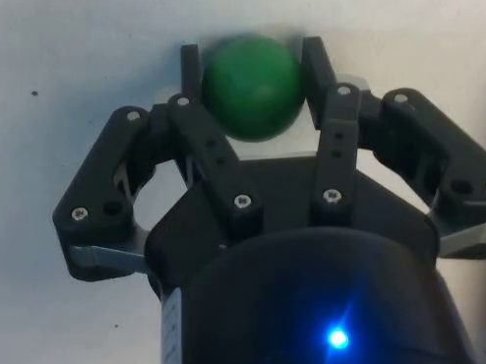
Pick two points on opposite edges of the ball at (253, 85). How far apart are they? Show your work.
True size ~ 4.4 cm
Edges: (253, 34), (253, 141)
Size in pixels = 141 - 34 = 107 px
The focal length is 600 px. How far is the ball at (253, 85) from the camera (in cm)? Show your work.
Distance from the camera = focal length * true size / size in pixels = 600 * 4.4 / 107 = 24.7 cm
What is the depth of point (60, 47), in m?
0.259
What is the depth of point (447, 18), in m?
0.254
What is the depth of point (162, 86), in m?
0.273
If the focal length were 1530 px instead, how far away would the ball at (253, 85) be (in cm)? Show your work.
Distance from the camera = focal length * true size / size in pixels = 1530 * 4.4 / 107 = 62.9 cm
